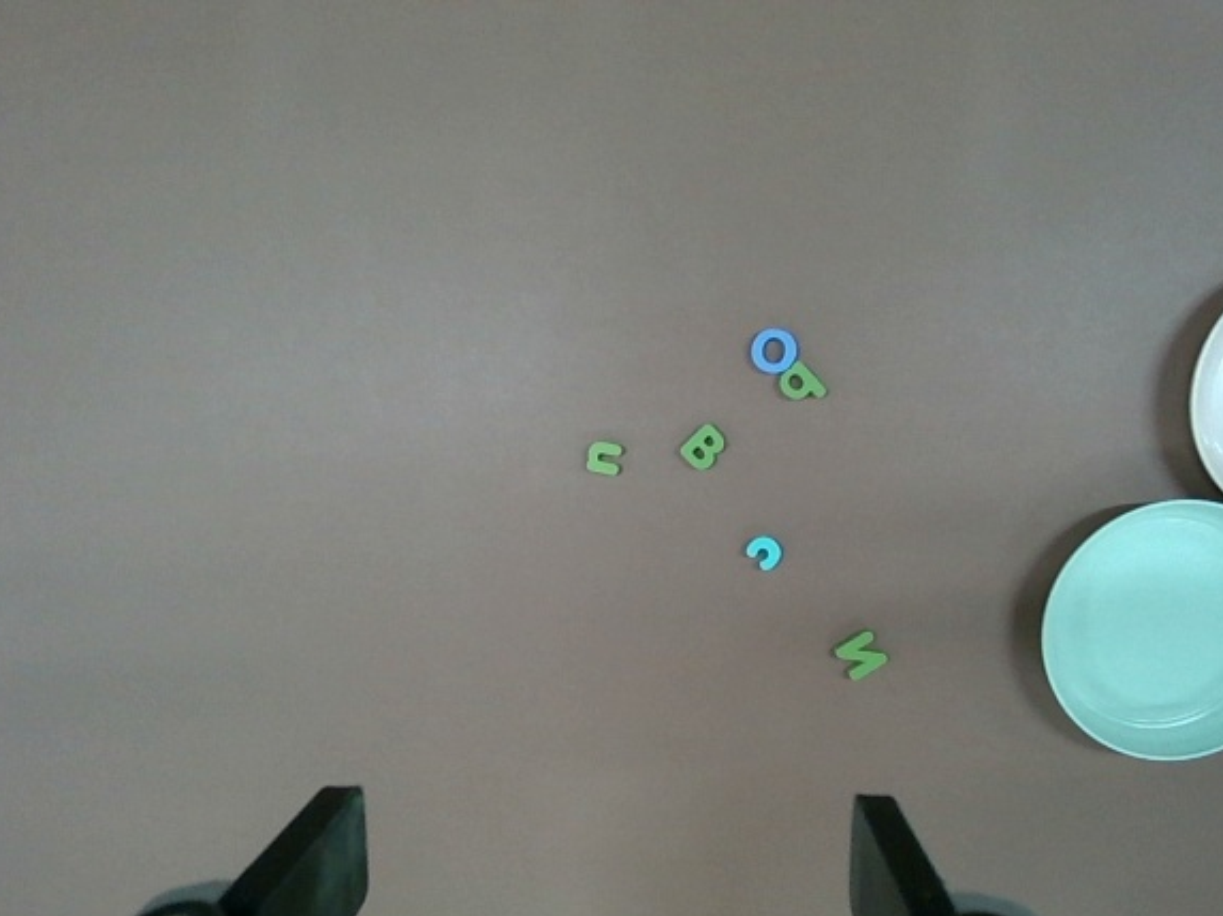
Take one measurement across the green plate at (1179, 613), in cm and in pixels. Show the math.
Actual size ≈ 19.5 cm
Edges: (1178, 502), (1178, 759)
Size in the image = 759 − 502 = 257 px
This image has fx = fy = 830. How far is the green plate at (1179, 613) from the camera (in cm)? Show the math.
Distance from the camera = focal length × actual size / size in the image = 830 × 19.5 / 257 = 63.0 cm
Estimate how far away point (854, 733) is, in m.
0.651
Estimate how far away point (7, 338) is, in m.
0.630
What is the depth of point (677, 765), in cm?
65.9
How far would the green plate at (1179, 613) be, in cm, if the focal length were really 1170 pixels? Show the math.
Distance from the camera = focal length × actual size / size in the image = 1170 × 19.5 / 257 = 88.8 cm
